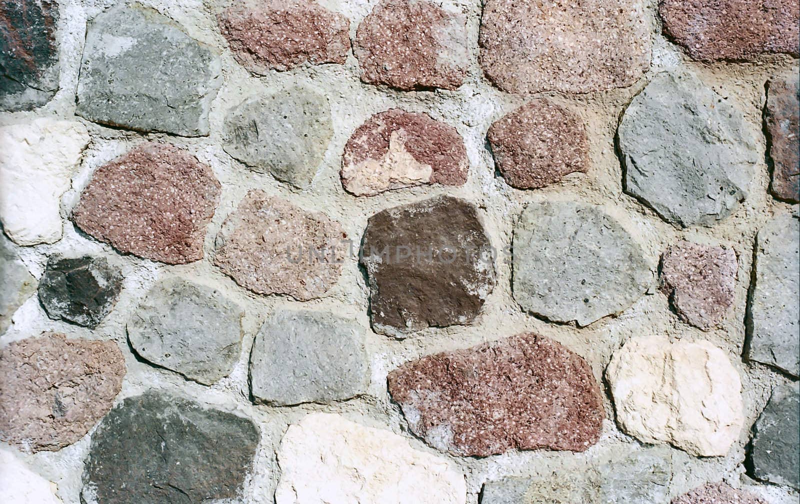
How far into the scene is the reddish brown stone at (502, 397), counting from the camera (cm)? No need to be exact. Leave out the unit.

123

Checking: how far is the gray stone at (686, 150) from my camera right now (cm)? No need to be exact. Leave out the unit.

121

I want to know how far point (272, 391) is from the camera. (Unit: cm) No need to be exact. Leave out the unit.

124

